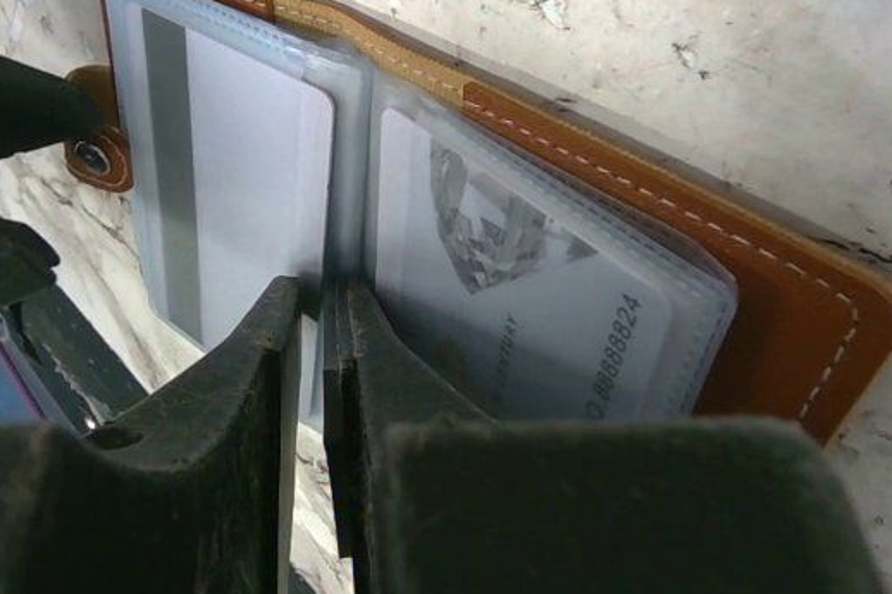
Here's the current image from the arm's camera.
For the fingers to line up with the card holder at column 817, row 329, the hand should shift 6cm right.
